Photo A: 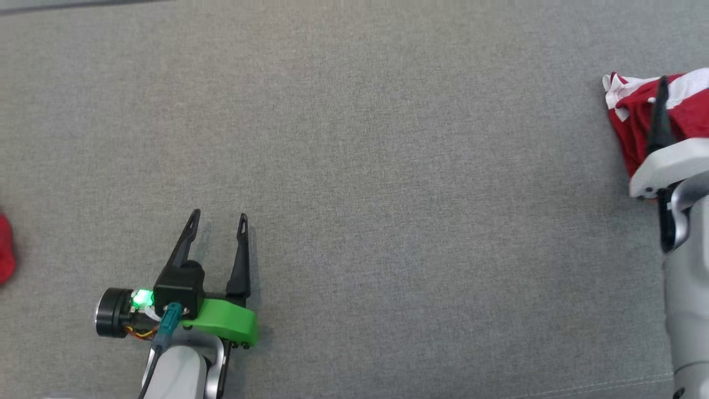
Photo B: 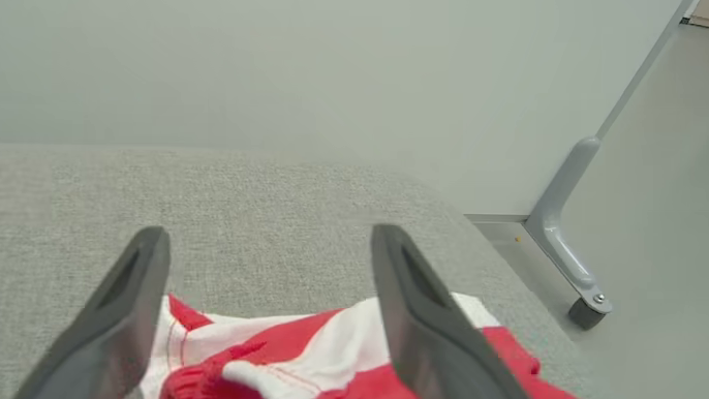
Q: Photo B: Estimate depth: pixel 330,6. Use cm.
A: 54.5 cm
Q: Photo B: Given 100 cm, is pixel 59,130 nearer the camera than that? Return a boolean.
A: True
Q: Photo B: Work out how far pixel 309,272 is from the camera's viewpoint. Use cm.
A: 24.7 cm
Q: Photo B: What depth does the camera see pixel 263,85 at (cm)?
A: 57.1 cm
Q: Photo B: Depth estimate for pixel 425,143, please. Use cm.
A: 70.8 cm
